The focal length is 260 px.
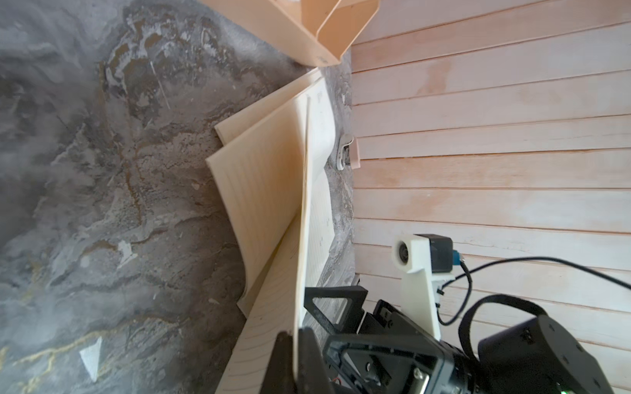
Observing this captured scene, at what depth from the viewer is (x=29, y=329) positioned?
0.098 m

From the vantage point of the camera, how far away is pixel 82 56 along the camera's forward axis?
112 millimetres

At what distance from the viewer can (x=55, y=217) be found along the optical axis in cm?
10.5

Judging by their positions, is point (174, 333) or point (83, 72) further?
point (174, 333)

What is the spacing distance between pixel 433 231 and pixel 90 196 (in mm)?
625

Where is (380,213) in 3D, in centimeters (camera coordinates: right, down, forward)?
(15.5, 3.8, 64.6)

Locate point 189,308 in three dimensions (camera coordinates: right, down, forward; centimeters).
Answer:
(-8.8, 7.3, 17.6)

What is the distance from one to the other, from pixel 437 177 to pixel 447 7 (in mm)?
312

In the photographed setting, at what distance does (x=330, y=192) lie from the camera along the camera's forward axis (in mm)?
453

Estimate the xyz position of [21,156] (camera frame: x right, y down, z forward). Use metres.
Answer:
(-0.118, -0.016, 0.095)

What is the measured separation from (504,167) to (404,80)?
25.6 cm

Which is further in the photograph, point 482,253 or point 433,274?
point 482,253

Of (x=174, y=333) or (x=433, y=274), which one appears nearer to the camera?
(x=174, y=333)

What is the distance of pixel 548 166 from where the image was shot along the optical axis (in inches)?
20.38

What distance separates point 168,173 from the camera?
0.157m

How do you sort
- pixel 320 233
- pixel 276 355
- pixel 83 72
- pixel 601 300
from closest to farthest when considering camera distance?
pixel 276 355, pixel 83 72, pixel 320 233, pixel 601 300

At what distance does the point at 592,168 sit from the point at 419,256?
477 mm

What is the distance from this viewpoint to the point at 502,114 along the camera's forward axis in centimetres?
52.4

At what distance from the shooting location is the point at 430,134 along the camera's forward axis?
1.879 feet

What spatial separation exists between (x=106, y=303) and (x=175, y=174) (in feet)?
0.251

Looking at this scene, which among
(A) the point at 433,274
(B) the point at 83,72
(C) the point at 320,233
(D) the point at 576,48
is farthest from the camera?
(D) the point at 576,48

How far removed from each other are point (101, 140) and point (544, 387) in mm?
340

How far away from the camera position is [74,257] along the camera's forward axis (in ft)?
0.368
